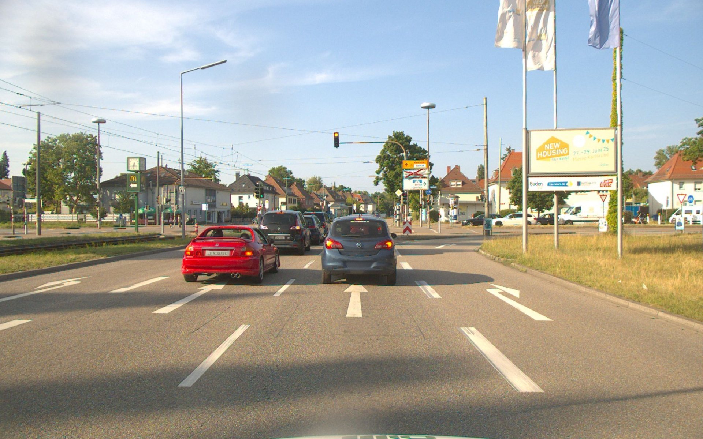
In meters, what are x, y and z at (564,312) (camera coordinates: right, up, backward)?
(3.38, -1.50, -9.62)

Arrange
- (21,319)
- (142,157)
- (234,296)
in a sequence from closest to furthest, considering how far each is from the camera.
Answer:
(21,319) → (234,296) → (142,157)

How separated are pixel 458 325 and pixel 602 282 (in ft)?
18.8

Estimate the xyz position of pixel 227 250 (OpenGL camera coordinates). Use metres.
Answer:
(-2.77, -0.70, -12.57)

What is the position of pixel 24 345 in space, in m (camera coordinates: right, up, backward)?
(-3.78, -1.41, -6.72)

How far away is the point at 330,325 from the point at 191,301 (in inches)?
126

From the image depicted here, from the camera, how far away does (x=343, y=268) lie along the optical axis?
42.0ft

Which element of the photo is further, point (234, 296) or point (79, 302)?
point (234, 296)

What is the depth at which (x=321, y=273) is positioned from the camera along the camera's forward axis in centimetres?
1546

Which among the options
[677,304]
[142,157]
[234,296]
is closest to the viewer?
[677,304]

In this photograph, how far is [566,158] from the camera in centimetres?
2104

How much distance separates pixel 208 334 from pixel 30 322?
2695mm

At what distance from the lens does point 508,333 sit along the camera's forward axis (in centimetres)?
785

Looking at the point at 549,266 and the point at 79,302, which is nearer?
the point at 79,302

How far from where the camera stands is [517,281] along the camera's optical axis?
563 inches

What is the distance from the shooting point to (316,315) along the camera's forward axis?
9.11 metres

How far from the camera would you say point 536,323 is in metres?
8.61

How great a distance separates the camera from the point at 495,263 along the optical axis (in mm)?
19412

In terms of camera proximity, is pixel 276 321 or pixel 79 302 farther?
pixel 79 302

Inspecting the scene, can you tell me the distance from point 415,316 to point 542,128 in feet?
46.1

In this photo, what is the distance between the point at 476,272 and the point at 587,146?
7747mm

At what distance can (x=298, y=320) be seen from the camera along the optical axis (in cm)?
869

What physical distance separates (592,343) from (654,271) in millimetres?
10338
